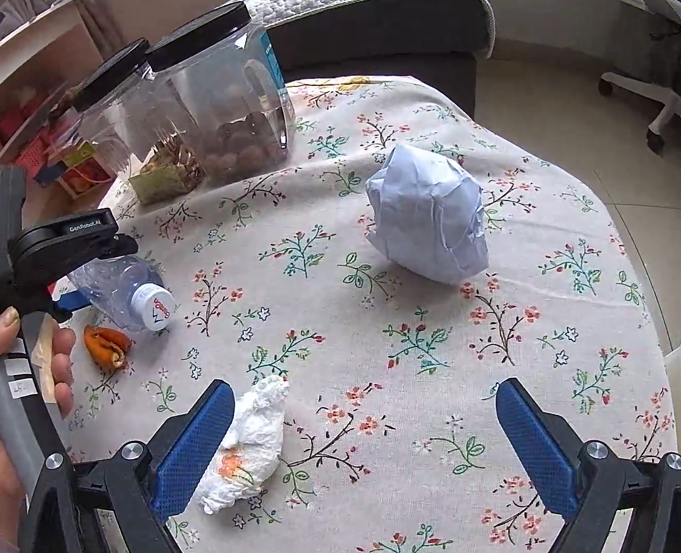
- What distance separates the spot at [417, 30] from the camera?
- 38.5 centimetres
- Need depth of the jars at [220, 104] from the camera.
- 22.7 centimetres
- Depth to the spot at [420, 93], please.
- 30.6 centimetres
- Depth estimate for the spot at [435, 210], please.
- 15.6 centimetres
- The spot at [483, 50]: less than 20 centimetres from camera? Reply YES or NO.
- NO
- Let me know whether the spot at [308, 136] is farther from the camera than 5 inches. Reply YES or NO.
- YES
